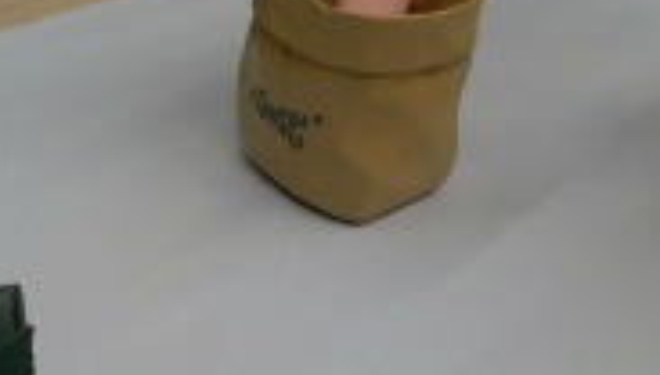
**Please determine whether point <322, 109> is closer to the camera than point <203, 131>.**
yes

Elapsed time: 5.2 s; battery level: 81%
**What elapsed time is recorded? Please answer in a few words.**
5.2 seconds

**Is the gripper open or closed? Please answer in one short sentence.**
It cannot be determined, as too little of the gripper is clearly visible.

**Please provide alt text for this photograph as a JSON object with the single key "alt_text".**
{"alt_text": "A tan bag with a folded rim and dark lettering stands on a pale grey surface, with something pink inside it."}

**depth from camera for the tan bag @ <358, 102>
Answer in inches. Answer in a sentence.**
The tan bag @ <358, 102> has a depth from the camera of 10.0 in.

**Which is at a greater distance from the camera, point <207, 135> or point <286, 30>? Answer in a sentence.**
In this photo, of point <207, 135> and point <286, 30>, the more distant one is point <207, 135>.

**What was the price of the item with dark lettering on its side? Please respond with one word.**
Unknown

